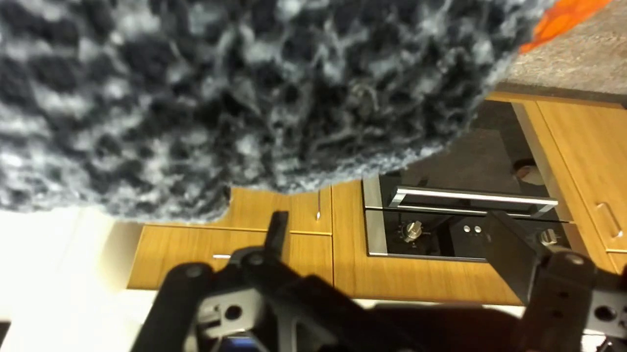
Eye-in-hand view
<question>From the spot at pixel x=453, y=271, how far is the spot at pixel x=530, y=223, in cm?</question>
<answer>25.5 centimeters</answer>
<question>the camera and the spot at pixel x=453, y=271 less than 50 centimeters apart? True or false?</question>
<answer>false</answer>
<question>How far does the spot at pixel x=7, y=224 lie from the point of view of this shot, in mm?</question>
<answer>669 millimeters</answer>
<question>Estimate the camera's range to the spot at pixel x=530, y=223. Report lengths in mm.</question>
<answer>914 millimeters</answer>
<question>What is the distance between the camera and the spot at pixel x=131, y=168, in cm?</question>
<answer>9.8 centimeters</answer>
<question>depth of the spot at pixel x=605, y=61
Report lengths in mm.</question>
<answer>1188 millimeters</answer>
